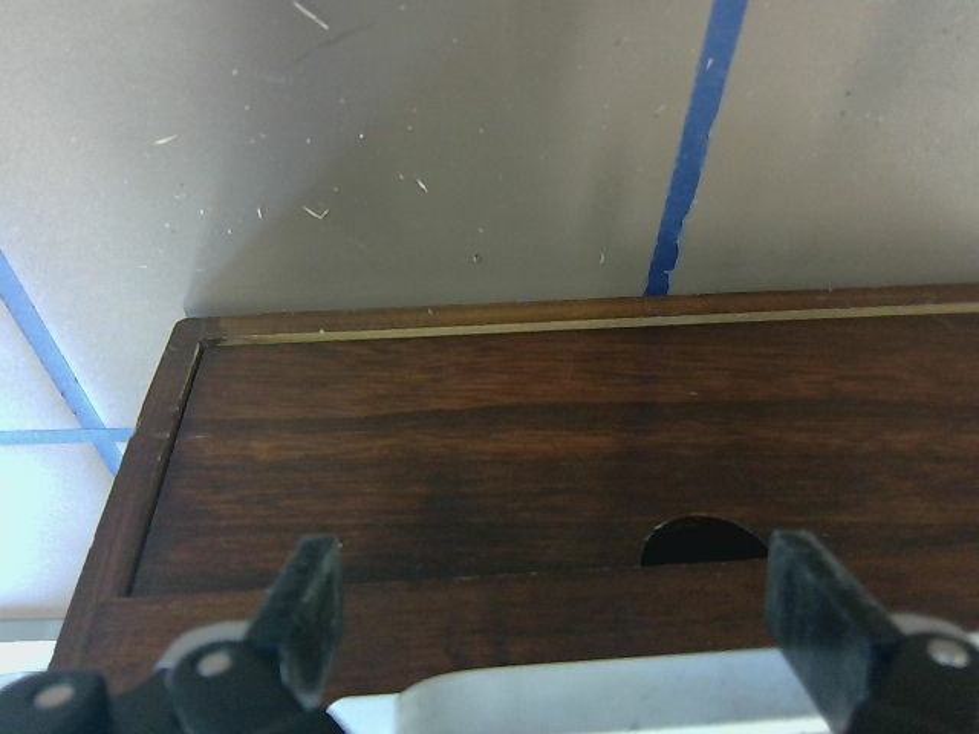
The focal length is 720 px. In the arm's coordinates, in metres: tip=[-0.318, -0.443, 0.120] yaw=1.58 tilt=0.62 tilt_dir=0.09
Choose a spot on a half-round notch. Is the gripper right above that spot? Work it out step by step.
Half-round notch: pixel (704, 540)
Spot straight below the gripper: (518, 208)
Offset right in the image ≈ 0.047 m
Offset up in the image ≈ -0.043 m
Image right, in the arm's axes = (cos(yaw), sin(yaw)) = (cos(1.58), sin(1.58)) = (-0.009, 1.000)
Image up, in the arm's axes = (-sin(yaw), cos(yaw)) = (-1.000, -0.009)
Move = offset right * image right + offset up * image up = 0.047 * (-0.009, 1.000) + (-0.043) * (-1.000, -0.009) = (0.043, 0.047) m
Goal = tip + move = (-0.318, -0.443) + (0.043, 0.047) = (-0.275, -0.396) m
Distance to move = sqrt(0.043^2 + 0.047^2) = 0.064 m
Lined up (within 0.02 m)? 0.064 >= 0.02, so no
